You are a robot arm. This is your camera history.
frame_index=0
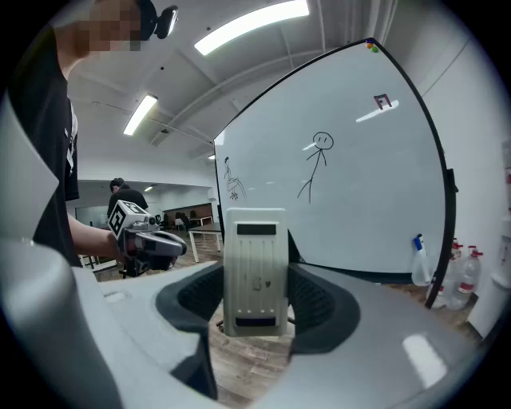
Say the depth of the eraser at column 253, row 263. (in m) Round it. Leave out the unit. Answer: 0.09
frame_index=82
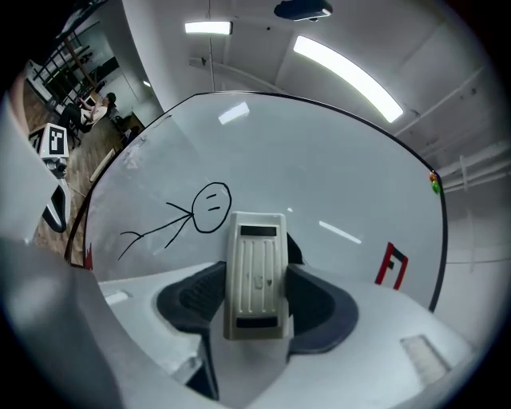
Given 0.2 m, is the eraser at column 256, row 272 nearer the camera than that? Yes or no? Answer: yes
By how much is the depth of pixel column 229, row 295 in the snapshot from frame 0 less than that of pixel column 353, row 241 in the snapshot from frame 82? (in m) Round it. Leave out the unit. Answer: 0.04
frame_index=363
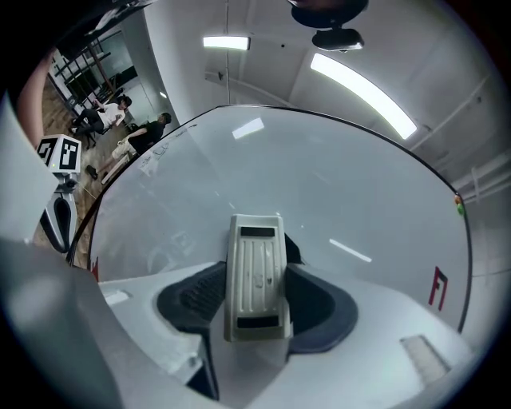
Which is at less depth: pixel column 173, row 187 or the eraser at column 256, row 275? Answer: eraser at column 256, row 275
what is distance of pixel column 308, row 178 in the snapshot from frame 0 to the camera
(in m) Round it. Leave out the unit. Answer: 0.45
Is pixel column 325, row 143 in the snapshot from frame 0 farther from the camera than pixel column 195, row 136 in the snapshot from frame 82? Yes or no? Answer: yes
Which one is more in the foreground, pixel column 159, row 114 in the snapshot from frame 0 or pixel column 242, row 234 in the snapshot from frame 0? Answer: pixel column 242, row 234 in the snapshot from frame 0
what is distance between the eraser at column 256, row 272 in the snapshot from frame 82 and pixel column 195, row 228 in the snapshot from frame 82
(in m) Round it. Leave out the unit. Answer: 0.11
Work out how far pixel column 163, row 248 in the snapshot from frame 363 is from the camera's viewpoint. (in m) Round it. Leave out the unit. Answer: 0.16
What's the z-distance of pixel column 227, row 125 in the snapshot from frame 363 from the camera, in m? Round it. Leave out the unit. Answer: 0.38
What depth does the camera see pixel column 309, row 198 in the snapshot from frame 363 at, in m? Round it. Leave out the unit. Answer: 0.17
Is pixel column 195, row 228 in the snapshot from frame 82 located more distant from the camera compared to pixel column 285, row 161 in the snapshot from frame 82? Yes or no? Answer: no
